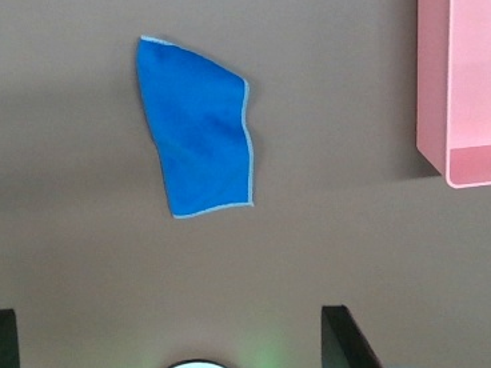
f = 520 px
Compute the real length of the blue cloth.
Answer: Best guess, 21 centimeters.
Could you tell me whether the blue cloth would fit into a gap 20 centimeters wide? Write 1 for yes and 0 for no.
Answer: 1
